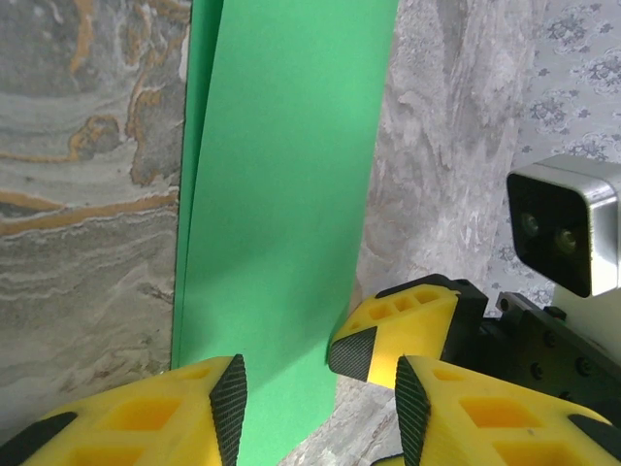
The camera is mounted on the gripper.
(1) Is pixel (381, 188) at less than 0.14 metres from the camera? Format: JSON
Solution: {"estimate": false}
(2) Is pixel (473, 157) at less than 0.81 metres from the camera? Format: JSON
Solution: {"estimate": true}
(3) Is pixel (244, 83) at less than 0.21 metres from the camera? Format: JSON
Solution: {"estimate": true}
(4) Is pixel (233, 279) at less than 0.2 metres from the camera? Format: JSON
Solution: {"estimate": true}
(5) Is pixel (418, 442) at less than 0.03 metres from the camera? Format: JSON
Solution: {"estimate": false}
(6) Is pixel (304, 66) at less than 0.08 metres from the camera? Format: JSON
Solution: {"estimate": false}
